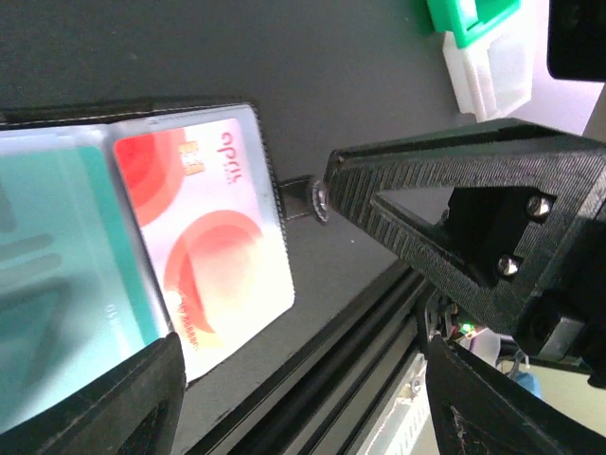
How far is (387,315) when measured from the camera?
0.297m

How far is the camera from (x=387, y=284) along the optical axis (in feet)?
0.991

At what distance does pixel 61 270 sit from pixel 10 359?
23 mm

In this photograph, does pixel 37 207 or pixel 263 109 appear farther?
pixel 263 109

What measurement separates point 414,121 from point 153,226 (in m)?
0.283

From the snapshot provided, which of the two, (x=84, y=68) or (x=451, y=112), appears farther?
(x=451, y=112)

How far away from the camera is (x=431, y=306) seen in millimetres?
347

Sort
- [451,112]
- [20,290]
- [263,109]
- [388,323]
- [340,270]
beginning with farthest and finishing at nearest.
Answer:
[451,112]
[388,323]
[340,270]
[263,109]
[20,290]

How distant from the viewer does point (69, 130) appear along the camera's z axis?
10.2cm

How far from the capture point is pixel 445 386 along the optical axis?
8.3cm

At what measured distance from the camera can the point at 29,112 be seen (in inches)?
3.97

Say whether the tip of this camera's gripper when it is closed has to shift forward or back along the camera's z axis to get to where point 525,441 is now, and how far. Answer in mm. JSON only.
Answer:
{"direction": "back", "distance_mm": 41}

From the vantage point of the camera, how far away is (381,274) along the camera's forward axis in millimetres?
286

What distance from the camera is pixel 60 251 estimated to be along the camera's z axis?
9.8 cm

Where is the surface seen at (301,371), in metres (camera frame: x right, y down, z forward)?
(-0.002, 0.083, 0.220)

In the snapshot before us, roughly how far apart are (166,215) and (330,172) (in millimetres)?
58

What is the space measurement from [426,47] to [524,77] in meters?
0.171

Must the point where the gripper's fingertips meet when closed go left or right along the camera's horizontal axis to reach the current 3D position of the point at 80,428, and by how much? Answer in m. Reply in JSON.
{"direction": "left", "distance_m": 0.034}

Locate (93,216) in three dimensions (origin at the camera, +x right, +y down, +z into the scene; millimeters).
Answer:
(-60, -4, 105)

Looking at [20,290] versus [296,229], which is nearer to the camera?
[20,290]

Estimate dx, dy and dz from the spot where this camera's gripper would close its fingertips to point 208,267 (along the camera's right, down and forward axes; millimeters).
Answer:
(-37, -19, 45)

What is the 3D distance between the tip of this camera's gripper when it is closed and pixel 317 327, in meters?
0.121

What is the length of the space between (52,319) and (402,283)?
0.913 feet

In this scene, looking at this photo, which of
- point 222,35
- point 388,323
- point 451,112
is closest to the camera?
point 222,35

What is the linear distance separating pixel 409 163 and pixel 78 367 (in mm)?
113

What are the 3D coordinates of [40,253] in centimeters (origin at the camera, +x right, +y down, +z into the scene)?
(-6.7, 0.6, 9.4)

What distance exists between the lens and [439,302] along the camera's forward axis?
0.368 meters
